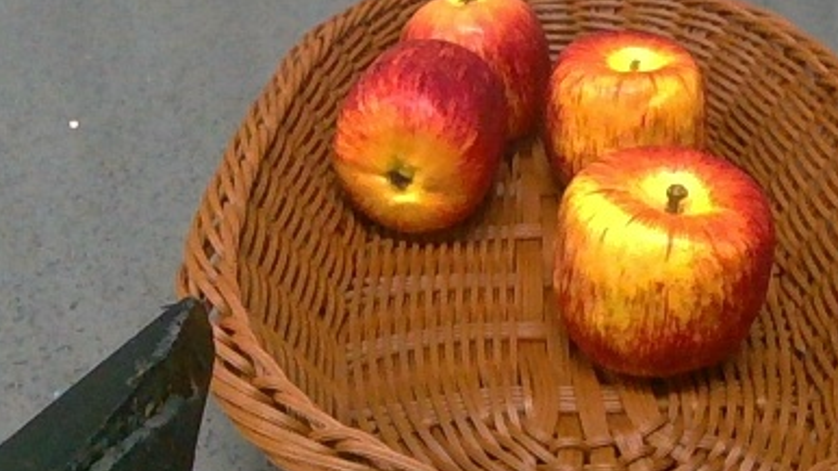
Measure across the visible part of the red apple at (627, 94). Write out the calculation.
Physical size ≈ 6.3 cm
Opposite edges: (546, 118), (700, 73)
Apparent size = √((700 − 546)² + (118 − 73)²) = 160 px
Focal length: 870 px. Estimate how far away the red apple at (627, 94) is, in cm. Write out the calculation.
Distance = focal length × physical size / apparent size = 870 × 6.3 / 160 = 34.3 cm
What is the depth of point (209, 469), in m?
0.260
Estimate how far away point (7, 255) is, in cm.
34.9
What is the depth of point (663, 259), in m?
0.248
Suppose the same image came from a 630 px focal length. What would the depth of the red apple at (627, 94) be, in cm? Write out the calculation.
Distance = focal length × physical size / apparent size = 630 × 6.3 / 160 = 24.8 cm
